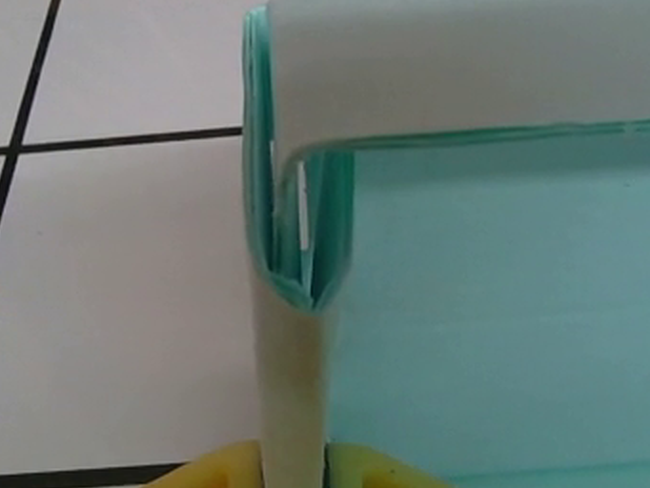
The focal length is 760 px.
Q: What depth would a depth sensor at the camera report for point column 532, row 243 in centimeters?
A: The camera is 10.8 centimetres from point column 532, row 243.
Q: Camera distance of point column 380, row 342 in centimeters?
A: Depth: 11.8 centimetres.
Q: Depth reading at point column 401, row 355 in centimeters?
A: It's 12.1 centimetres away.
